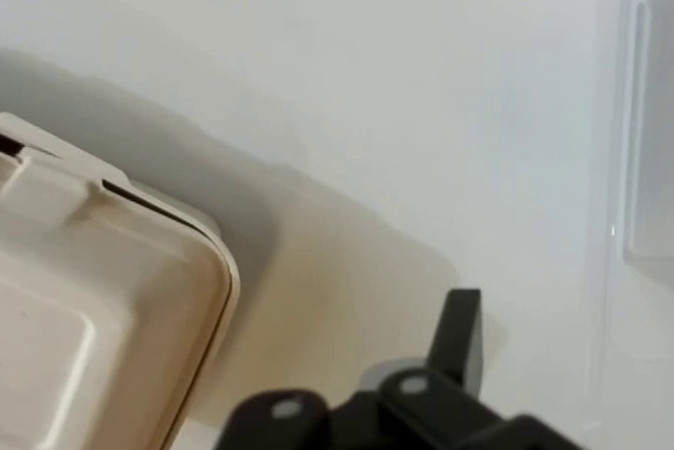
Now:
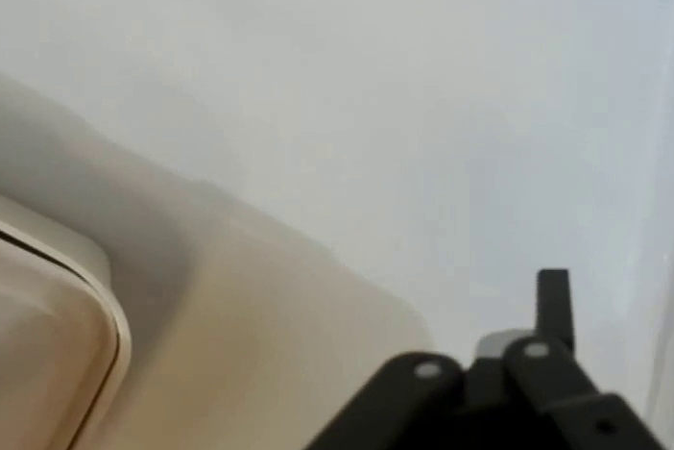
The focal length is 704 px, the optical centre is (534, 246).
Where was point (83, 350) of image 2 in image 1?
[207, 286]
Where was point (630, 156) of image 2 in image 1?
[603, 123]
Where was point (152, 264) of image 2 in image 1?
[248, 229]
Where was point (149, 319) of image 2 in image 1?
[250, 267]
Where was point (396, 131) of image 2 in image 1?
[420, 116]
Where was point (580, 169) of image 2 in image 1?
[564, 136]
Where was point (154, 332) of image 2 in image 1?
[254, 276]
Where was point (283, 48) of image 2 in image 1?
[334, 60]
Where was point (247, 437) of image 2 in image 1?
[325, 363]
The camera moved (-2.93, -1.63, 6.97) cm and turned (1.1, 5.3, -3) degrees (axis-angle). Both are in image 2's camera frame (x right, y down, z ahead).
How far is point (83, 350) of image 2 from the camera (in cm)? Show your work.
In image 1: (207, 286)
Lens distortion: small
With the camera's turn undone = (207, 286) rotated by (-1.1, -5.3, 3) degrees = (122, 282)
Disparity in y = 282 - 350 = -68 px
Pixels from centre = 282 - 246 = 36 px
Depth = (focal length * move down - pixels from centre * move ahead) / disparity = (704 * (-1.63) - 36 * 6.97) / (-68) = (-1147.52 - 250.92) / (-68) = -1398.44 / (-68) = 20.6 cm
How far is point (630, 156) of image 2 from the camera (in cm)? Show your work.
In image 1: (603, 123)
Lens distortion: small
With the camera's turn undone = (603, 123) rotated by (-1.1, -5.3, 3) degrees = (544, 140)
Disparity in x = 544 - 630 = -86 px
Pixels from centre = 544 - 534 = 10 px
Depth = (focal length * move right - pixels from centre * move ahead) / disparity = (704 * (-2.93) - 10 * 6.97) / (-86) = (-2062.72 - 69.7) / (-86) = -2132.42 / (-86) = 24.8 cm
